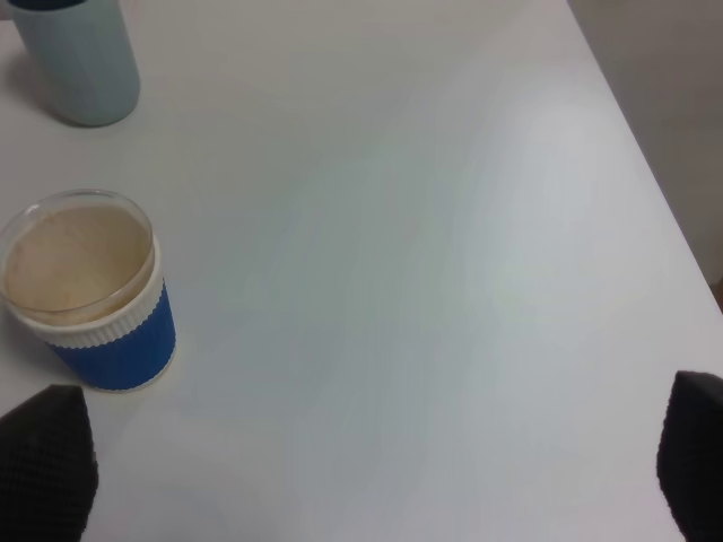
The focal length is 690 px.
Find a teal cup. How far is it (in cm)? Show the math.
Position in the image: (76, 57)
Endpoints: (37, 68), (128, 42)
Apparent size = √((128 − 37)² + (68 − 42)²) = 95 px
Real size ≈ 6.2 cm
Distance from the camera = focal length × real size ÷ apparent size = 690 × 6.2 ÷ 95 = 45.0 cm
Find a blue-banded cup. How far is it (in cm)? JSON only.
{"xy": [93, 296], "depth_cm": 31.6}
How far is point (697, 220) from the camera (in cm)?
95.2
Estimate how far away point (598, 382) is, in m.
0.398
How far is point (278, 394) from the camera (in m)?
0.378
